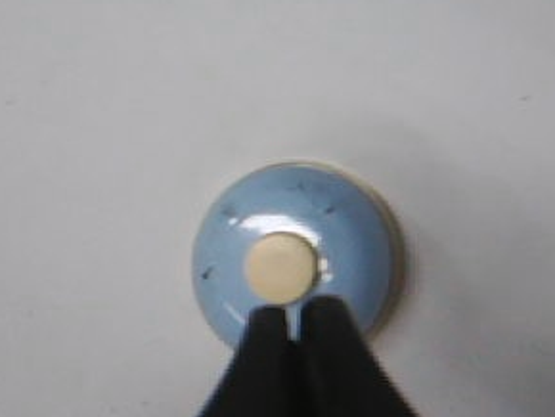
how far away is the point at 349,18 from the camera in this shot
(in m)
about 0.280 m
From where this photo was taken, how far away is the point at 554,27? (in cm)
about 27.1 cm
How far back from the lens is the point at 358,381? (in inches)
about 3.7 in
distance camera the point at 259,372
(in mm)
about 96 mm
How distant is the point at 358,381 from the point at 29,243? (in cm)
about 21.7 cm
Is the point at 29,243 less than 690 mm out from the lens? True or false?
true
